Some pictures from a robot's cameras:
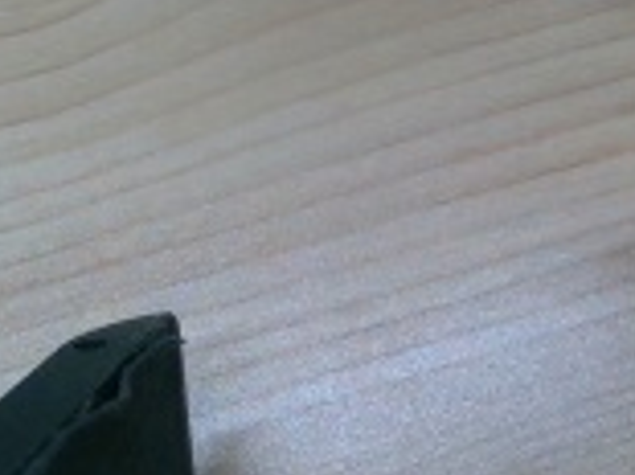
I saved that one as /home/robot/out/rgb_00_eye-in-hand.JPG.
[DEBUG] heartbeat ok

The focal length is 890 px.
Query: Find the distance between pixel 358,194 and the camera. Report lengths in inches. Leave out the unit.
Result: 4.9
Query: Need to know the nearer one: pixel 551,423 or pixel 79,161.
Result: pixel 551,423
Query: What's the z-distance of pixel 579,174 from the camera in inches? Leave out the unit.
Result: 4.8
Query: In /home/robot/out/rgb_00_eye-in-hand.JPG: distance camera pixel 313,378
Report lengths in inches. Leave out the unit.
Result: 4.4
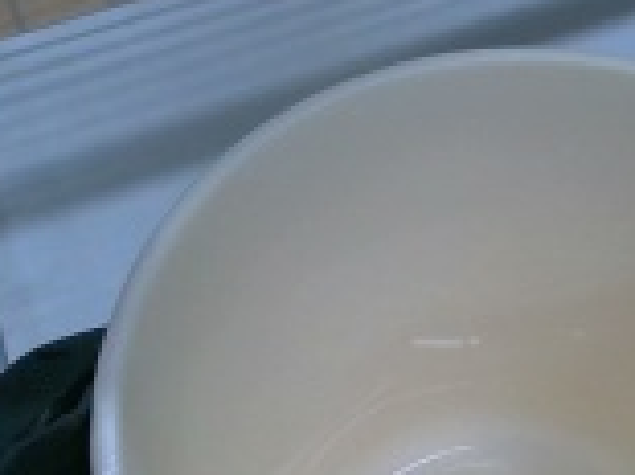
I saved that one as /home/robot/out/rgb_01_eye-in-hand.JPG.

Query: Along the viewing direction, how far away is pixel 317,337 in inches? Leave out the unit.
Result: 4.1
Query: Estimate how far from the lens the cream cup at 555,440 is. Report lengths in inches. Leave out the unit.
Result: 4.8
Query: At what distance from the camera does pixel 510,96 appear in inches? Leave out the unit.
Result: 3.8
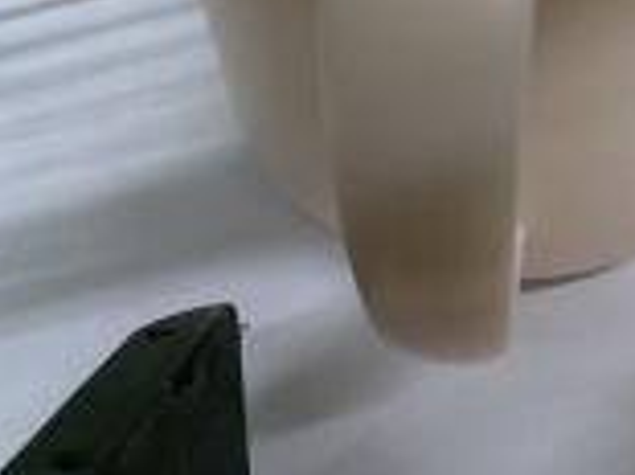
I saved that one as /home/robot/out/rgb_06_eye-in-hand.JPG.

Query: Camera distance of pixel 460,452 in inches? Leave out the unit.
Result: 4.5
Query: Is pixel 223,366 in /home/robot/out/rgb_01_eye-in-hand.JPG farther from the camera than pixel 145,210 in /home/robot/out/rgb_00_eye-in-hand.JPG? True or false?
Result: false
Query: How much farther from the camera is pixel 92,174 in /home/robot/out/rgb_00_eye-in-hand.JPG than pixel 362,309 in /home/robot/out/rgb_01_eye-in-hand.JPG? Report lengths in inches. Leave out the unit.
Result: 1.0
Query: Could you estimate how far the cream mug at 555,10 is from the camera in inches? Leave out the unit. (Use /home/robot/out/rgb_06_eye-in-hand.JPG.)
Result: 3.2
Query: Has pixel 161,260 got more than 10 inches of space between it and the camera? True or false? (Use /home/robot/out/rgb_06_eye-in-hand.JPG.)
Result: false
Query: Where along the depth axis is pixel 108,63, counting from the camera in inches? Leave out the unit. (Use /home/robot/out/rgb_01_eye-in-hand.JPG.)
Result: 10.0
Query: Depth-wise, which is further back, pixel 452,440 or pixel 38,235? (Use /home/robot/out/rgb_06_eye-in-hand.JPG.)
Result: pixel 38,235
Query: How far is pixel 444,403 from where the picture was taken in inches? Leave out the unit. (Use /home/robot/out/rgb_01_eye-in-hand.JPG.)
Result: 4.8
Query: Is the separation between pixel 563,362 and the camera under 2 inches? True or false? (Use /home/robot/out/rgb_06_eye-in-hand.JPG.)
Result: false
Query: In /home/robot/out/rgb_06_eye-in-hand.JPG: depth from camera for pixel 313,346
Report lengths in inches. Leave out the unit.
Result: 4.9
